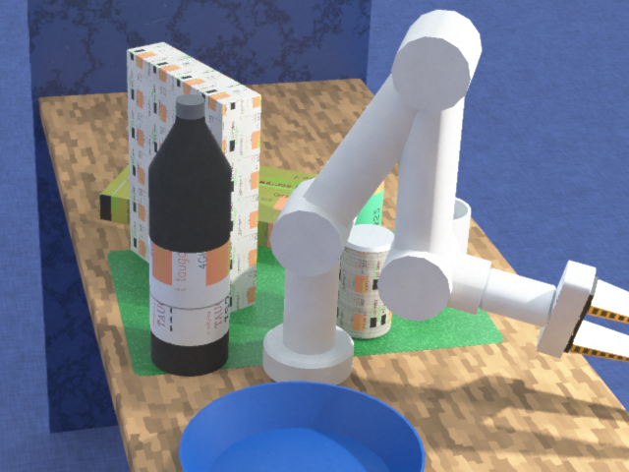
Camera distance of the can at pixel (362, 283)? Answer: I'd estimate 1.60 metres.
Say the depth of the point at (303, 196). Answer: 1.48 metres, roughly.
Next: the bottle at pixel (190, 246) or the point at (600, 360), which is closer to the camera? Answer: The bottle at pixel (190, 246) sits closer.
How far off is the point at (417, 386) from whoever took this picture? Answer: Roughly 1.56 metres from the viewpoint.
What's the camera's distance to the point at (312, 208)? Answer: The point at (312, 208) sits about 1.45 metres away.
Depth estimate for the point at (216, 410), please. Answer: The depth is 1.44 metres.
In three-dimensional space, how far apart are the bottle at pixel (190, 246) and the can at pixel (362, 283)? Answer: Approximately 0.22 metres.
